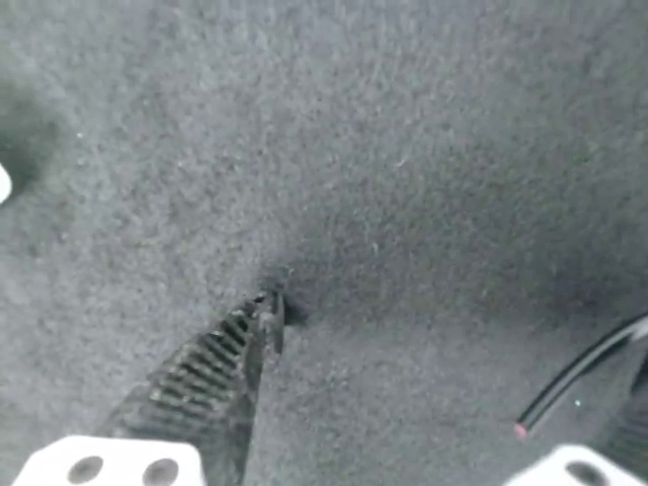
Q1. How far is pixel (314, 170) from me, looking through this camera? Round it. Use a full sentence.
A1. The z-distance from the camera to pixel (314, 170) is 11 cm.

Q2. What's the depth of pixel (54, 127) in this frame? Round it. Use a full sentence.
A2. Seen from the camera, pixel (54, 127) lies at a depth of 10 cm.

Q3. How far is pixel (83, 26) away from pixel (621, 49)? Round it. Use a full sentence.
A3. The vector from pixel (83, 26) to pixel (621, 49) has a length of 11 cm.

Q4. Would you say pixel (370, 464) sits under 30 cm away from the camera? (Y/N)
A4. Y.

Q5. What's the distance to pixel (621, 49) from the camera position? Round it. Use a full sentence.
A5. The z-distance from the camera to pixel (621, 49) is 9 cm.

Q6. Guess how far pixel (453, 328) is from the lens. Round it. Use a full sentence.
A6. Measured from the camera, pixel (453, 328) is 12 cm away.

